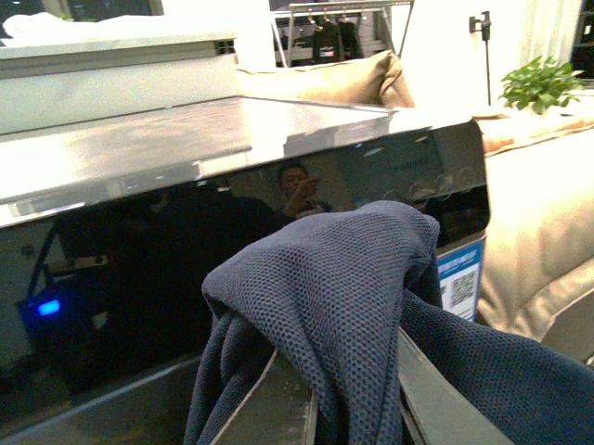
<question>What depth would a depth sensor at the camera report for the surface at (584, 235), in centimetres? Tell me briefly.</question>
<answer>Maybe 43.4 cm.</answer>
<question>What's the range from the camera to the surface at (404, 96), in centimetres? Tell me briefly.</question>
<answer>Roughly 70.3 cm.</answer>
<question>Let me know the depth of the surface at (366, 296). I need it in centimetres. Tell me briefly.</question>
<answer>The camera is 6.5 cm from the surface at (366, 296).</answer>
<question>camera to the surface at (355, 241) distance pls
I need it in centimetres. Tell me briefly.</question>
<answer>It's 7.7 cm away.</answer>
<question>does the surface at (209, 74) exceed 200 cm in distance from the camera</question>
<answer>No</answer>
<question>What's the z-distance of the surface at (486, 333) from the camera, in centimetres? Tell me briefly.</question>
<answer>9.2 cm from the camera.</answer>
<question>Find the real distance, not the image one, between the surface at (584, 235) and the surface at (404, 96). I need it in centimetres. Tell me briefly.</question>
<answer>That's roughly 39.8 cm.</answer>
